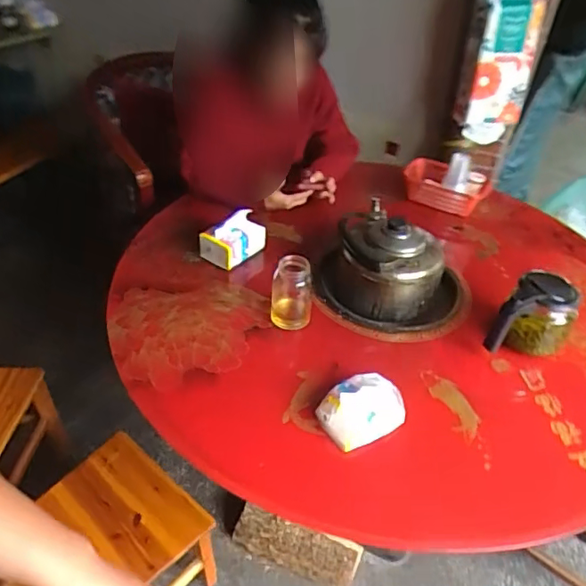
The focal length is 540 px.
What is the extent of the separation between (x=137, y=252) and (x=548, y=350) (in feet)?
2.891

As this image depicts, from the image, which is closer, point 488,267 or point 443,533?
point 443,533

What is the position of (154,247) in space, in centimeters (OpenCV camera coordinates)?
(-31.3, -10.4, 122.8)

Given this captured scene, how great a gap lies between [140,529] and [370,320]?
2.057 feet

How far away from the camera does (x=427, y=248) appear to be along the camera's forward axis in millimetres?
1161

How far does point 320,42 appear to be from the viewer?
1.246m

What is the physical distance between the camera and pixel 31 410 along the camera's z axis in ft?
4.588

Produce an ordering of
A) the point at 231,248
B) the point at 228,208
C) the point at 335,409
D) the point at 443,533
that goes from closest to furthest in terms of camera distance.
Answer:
1. the point at 443,533
2. the point at 335,409
3. the point at 231,248
4. the point at 228,208

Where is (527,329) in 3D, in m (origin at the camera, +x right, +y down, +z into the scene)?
(0.450, 0.069, 1.041)

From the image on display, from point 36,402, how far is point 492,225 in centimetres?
132.5

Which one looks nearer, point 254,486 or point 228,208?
point 254,486

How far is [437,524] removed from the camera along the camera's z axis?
30.82 inches

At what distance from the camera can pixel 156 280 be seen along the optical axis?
111.4 cm

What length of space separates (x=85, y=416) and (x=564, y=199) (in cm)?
191.5

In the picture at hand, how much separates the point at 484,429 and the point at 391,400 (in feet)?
0.561

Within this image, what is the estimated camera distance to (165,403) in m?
0.878

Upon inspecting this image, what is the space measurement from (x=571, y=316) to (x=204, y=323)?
692 mm

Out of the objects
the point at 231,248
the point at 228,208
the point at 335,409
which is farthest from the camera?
the point at 228,208

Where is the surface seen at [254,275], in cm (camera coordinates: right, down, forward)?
(-8.9, -4.0, 125.2)

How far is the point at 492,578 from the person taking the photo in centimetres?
139.5

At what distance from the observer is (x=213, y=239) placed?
1131 mm

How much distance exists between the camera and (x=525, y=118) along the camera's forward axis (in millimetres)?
2063

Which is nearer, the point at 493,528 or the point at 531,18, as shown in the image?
the point at 493,528
